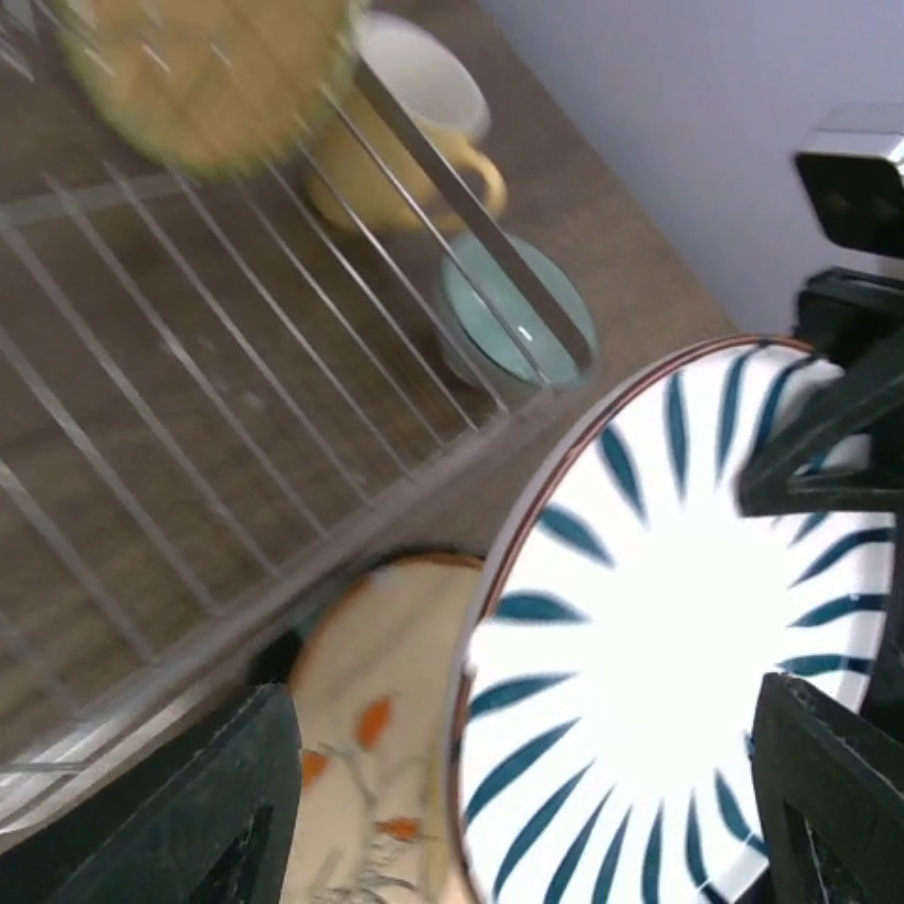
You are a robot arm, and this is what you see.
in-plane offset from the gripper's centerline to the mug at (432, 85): 2.2 inches left / 3.5 inches up.
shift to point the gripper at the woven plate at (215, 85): 5.8 inches left / 3.4 inches up.
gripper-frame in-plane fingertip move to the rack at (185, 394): 6.4 inches left / 1.9 inches down.
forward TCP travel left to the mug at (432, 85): 16.7 inches.
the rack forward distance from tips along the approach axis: 10.2 inches.
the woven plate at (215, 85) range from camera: 13.7 inches.
